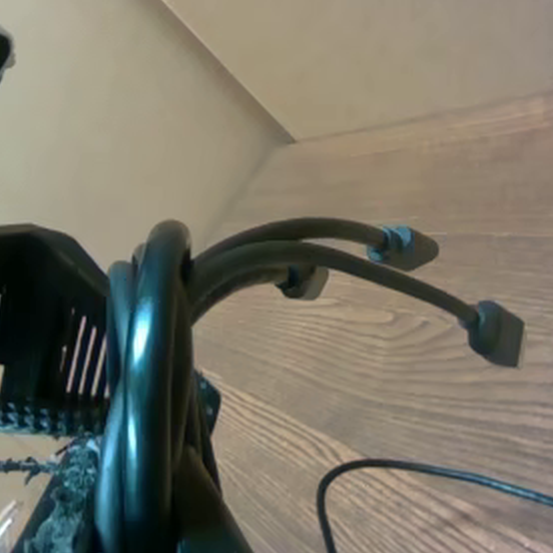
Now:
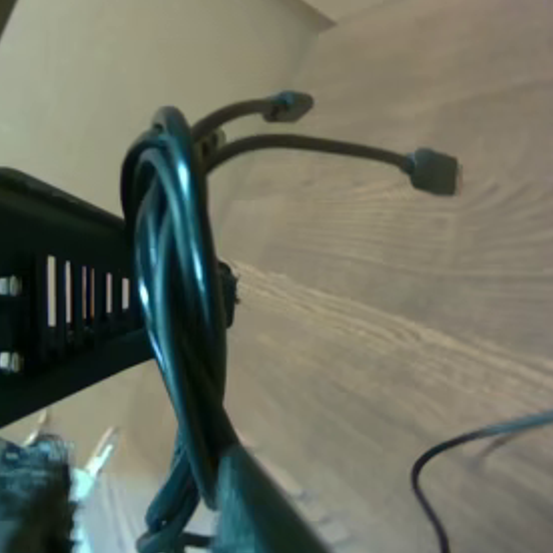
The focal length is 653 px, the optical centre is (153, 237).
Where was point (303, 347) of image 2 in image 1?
[225, 449]
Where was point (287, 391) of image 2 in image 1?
hidden
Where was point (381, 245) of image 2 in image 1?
[314, 360]
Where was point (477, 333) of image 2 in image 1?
[394, 462]
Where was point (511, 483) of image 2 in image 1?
out of view
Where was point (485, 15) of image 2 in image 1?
[434, 164]
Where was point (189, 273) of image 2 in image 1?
moved
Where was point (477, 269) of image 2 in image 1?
[401, 400]
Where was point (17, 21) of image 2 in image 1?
out of view
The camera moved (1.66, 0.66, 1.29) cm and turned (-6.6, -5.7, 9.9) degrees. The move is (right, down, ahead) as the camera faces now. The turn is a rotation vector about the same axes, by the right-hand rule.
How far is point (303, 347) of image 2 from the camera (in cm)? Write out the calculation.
In image 1: (225, 449)
Lens distortion: small
Corrected for the turn = (225, 449) rotated by (6.6, 5.7, -9.9) degrees = (317, 351)
Disparity in x = 317 - 303 = 14 px
Pixels from centre = 317 - 153 = 164 px
Depth = (focal length · move right - pixels from centre · move ahead) / disparity = (653 · 1.66 - 164 · 1.29) / 14 = (1083.98 - 211.56) / 14 = 872.42 / 14 = 62.3 cm
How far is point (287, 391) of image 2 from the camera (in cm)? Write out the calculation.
In image 1: hidden, so can't triangulate
Depth ≈ 61.9 cm
